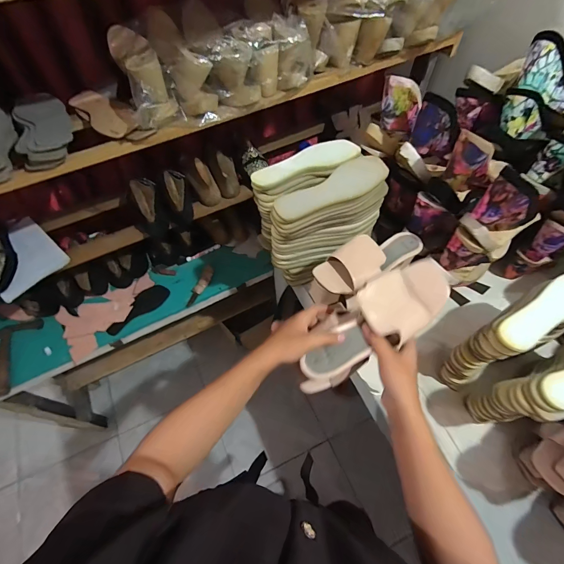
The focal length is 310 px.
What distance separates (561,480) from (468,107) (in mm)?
729

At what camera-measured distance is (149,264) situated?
0.976 metres

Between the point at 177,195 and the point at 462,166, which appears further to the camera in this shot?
the point at 177,195

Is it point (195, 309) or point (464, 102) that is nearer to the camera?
point (464, 102)

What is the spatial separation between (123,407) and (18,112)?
114.0cm

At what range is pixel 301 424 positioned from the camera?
4.904ft

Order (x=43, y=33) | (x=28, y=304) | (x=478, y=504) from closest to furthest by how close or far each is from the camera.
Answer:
(x=478, y=504)
(x=43, y=33)
(x=28, y=304)

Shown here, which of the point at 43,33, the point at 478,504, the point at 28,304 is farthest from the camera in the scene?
the point at 28,304

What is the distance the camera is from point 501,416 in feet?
1.686

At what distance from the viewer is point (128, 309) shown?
911 millimetres

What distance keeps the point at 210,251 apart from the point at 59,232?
42.4 centimetres

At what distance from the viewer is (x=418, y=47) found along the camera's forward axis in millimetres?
768

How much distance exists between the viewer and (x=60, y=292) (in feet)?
2.830

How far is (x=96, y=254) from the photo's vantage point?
789 millimetres

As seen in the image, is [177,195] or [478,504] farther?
[177,195]

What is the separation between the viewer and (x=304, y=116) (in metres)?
1.044

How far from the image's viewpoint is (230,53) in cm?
59.5

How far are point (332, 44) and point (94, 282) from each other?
86.7 cm

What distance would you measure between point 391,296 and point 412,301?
33mm

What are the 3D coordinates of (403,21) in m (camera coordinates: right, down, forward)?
(0.255, -0.544, 0.683)

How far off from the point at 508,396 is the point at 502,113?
1.884 ft

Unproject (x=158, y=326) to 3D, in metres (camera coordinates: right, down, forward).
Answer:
(-0.370, 0.138, 0.918)

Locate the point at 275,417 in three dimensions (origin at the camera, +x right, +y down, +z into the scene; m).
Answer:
(-0.033, 0.707, 1.543)
